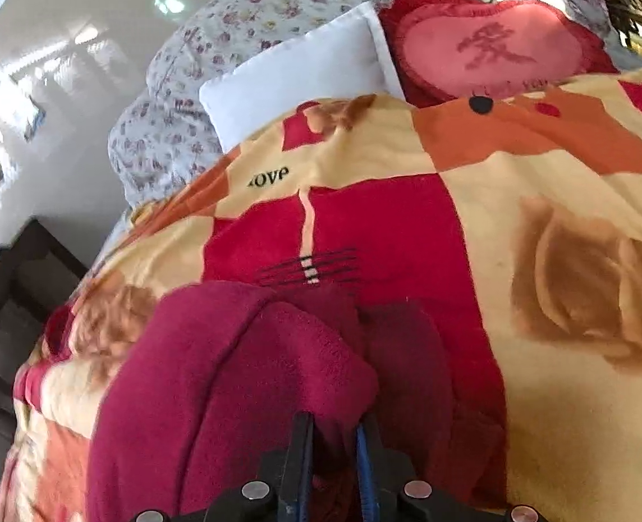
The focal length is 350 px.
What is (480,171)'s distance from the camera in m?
0.262

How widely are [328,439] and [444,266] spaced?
15.6cm

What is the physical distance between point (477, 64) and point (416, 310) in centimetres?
52.5

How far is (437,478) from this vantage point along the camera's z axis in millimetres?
103

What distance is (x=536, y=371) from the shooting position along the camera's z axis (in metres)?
0.131

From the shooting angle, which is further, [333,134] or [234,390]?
[333,134]

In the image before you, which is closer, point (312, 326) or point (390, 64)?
point (312, 326)

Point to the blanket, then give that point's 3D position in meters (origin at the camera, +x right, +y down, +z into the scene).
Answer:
(606,413), at (0.129, 0.060, 0.104)

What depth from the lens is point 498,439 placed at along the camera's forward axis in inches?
4.65

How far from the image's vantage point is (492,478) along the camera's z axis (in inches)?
4.45

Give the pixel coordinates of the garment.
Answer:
[224, 385]

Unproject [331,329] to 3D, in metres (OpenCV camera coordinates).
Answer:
(0.004, 0.028, 0.139)

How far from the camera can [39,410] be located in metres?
0.335

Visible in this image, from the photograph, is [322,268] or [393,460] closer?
[393,460]

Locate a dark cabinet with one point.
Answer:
(5, 302)

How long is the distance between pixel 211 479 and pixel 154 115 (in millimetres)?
908

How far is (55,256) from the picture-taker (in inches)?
59.00

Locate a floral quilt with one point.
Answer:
[269, 5]

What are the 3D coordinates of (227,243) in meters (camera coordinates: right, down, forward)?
(-0.100, -0.021, 0.362)

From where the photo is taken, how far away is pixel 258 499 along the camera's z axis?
0.213 feet

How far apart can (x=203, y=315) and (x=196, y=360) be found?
2.7cm
